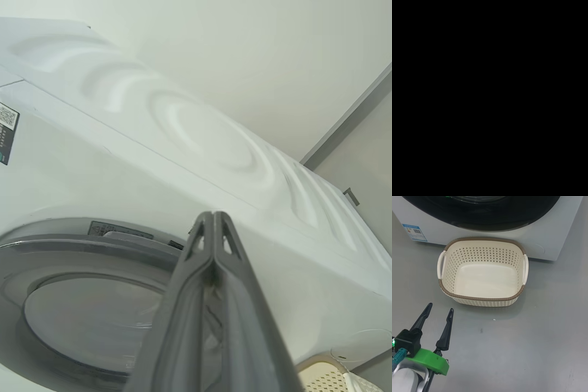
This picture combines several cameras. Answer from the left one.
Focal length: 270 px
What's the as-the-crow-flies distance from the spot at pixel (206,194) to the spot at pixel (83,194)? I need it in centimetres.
The distance is about 13.4 centimeters.
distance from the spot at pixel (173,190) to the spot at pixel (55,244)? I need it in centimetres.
That's roughly 13.6 centimeters.
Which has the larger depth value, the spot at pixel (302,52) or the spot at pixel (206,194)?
The spot at pixel (302,52) is the farther one.
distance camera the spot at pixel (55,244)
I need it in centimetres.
I'd say 28.0 centimeters.
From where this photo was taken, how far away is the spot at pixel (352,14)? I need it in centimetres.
Its depth is about 66.9 centimeters.
